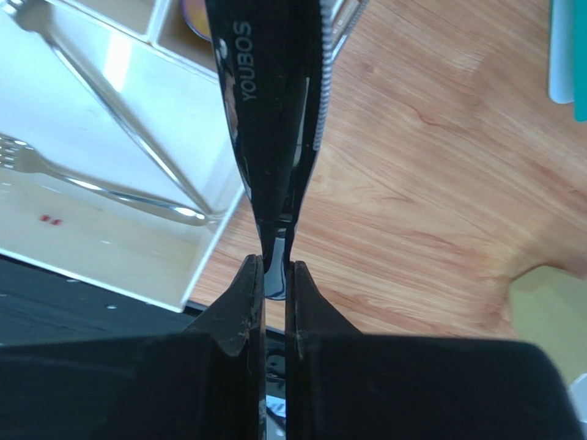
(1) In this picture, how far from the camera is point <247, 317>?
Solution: 88 millimetres
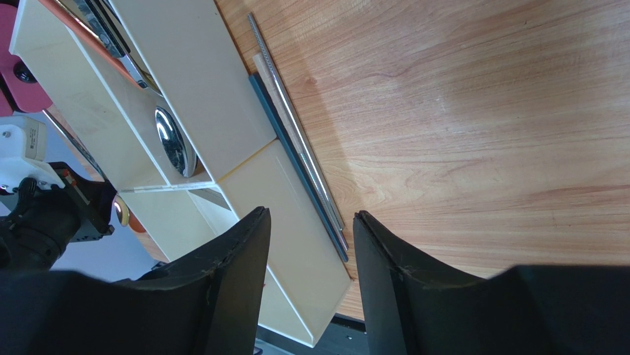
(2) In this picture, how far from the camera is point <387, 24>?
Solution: 168 millimetres
